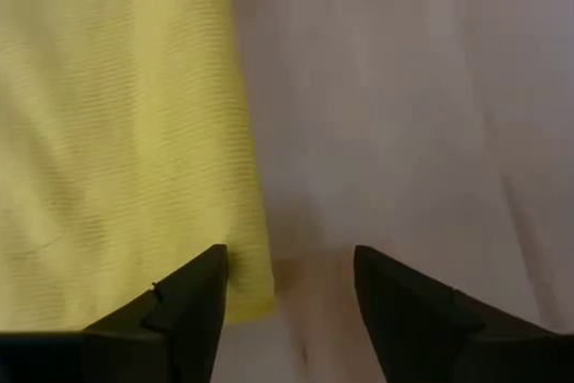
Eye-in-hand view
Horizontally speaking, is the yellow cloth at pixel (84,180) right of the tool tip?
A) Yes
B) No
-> B
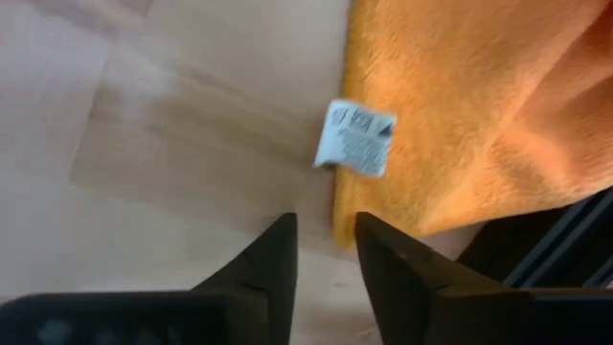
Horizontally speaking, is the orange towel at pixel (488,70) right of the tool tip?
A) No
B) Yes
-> B
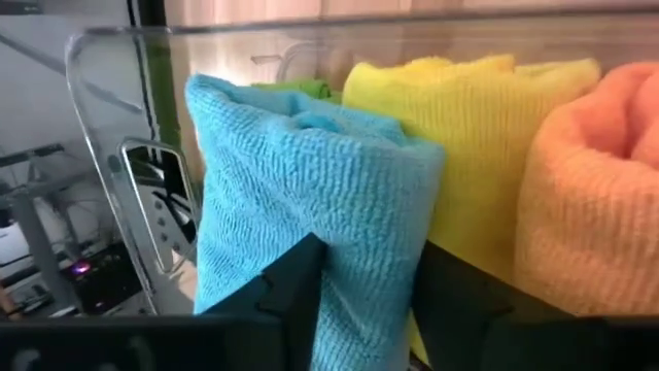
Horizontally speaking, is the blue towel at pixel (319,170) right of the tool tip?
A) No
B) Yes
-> A
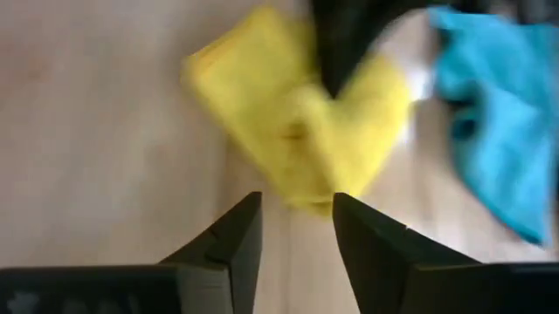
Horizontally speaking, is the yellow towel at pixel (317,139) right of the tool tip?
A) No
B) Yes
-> B
